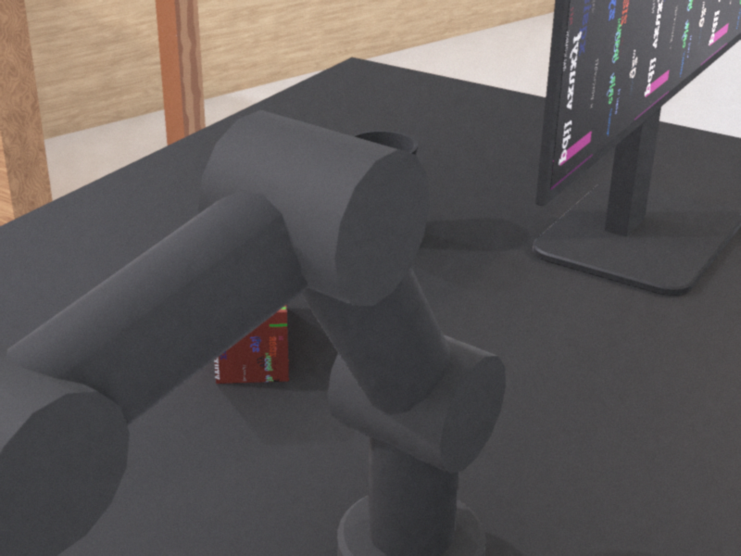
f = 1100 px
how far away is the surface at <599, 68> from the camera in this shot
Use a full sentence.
The surface at <599, 68> lies at roughly 92.5cm from the camera.
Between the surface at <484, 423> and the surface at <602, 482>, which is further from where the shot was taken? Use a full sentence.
For the surface at <602, 482> versus the surface at <484, 423>, the deeper object is the surface at <602, 482>.
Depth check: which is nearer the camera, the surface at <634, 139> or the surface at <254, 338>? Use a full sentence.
Between the surface at <634, 139> and the surface at <254, 338>, the one more in the foreground is the surface at <254, 338>.
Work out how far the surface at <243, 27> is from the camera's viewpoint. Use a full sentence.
Measured from the camera, the surface at <243, 27> is 401.1cm away.
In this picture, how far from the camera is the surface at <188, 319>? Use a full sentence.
From the lens, the surface at <188, 319> is about 47.4cm away.
